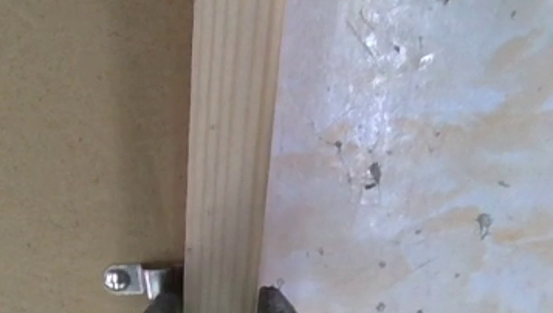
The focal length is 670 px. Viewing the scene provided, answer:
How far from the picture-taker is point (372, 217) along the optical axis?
15.5cm

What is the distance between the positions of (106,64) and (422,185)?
0.074 metres

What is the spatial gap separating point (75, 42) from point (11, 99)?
0.018m

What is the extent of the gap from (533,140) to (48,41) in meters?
0.105

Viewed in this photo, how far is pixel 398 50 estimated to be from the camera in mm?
141

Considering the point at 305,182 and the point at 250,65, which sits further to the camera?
the point at 305,182

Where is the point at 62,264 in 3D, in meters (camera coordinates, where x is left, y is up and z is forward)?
(0.050, -0.025, 0.153)

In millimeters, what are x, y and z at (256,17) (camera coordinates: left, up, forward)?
(4, 25, 124)

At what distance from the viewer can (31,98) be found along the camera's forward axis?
136mm

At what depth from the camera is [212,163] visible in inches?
5.17

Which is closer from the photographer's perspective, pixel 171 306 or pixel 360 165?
pixel 171 306

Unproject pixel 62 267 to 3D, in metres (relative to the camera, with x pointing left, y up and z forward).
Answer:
(0.050, -0.026, 0.153)

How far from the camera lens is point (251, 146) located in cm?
13.1

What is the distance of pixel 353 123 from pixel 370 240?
0.098 ft

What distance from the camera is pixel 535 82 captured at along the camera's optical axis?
14.5 centimetres

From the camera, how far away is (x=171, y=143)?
0.468 ft

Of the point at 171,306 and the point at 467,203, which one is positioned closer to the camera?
the point at 171,306

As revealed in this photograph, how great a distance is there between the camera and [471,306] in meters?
0.167

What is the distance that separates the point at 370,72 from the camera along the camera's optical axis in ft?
0.466

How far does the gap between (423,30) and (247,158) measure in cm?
4.5

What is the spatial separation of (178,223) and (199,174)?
23 mm
